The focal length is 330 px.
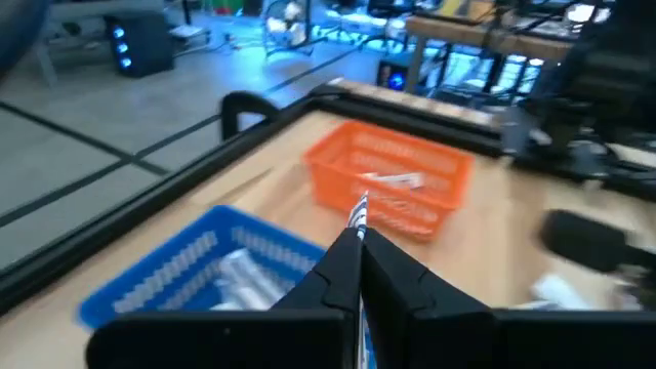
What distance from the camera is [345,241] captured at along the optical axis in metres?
0.095

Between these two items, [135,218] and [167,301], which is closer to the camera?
[167,301]

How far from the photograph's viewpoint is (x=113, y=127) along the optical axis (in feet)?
7.049

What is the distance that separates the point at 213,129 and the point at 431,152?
2084mm

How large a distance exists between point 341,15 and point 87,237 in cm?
433.2

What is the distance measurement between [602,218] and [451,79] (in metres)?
2.460

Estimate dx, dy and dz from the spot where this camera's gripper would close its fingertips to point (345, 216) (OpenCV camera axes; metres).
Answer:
(0.006, 0.011, 0.235)

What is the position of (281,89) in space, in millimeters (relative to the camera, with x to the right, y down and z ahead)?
(-434, -870, 2948)

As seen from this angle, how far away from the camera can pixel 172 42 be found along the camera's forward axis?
135.61 inches

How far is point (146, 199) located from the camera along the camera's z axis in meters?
0.315

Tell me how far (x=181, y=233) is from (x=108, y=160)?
1.995 meters

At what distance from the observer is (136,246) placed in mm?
284

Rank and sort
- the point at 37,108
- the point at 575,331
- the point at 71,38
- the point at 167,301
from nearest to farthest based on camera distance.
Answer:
the point at 575,331 → the point at 167,301 → the point at 37,108 → the point at 71,38

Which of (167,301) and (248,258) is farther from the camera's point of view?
(248,258)

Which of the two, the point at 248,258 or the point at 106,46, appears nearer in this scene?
the point at 248,258

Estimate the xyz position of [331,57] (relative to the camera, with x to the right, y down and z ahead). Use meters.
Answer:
(0.016, -1.478, 3.775)

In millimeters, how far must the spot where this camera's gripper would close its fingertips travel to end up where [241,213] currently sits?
154

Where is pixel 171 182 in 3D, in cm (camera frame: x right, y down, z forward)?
(-16.1, -0.5, 33.6)

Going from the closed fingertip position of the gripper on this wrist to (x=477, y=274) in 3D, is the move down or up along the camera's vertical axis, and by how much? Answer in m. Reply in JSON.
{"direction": "down", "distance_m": 0.058}

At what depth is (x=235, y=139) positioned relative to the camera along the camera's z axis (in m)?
0.424

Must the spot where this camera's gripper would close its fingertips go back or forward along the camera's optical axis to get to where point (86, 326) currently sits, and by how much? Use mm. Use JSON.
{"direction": "forward", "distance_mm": 63}

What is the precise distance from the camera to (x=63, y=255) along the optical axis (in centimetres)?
25.5

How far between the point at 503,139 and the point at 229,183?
1.267 feet

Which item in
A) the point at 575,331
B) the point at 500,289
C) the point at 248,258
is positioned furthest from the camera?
the point at 500,289

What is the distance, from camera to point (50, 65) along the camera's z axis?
8.811 feet

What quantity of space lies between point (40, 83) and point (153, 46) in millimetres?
919

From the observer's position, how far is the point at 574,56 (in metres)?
0.381
